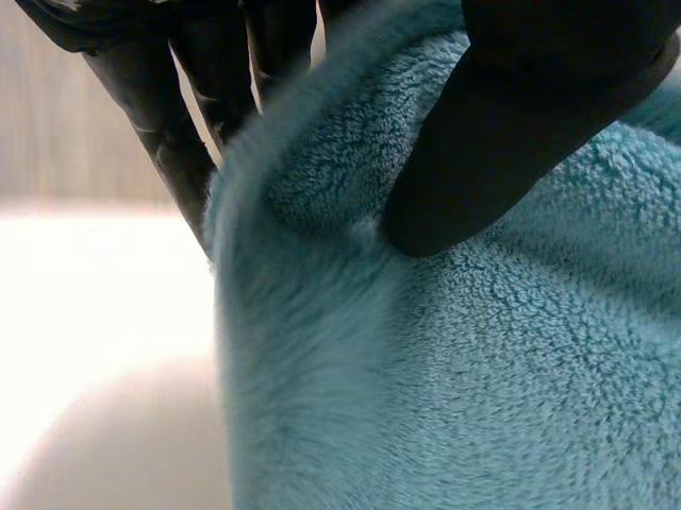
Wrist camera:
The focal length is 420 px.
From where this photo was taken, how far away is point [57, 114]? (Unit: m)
Approximately 0.540 m
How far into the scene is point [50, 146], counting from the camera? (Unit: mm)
Approximately 551 mm
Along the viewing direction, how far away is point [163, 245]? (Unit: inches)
Approximately 16.0 in
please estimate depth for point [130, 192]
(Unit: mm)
Approximately 586 mm
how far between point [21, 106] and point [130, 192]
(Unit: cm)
Approximately 16.1 cm
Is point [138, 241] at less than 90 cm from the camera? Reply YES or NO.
YES
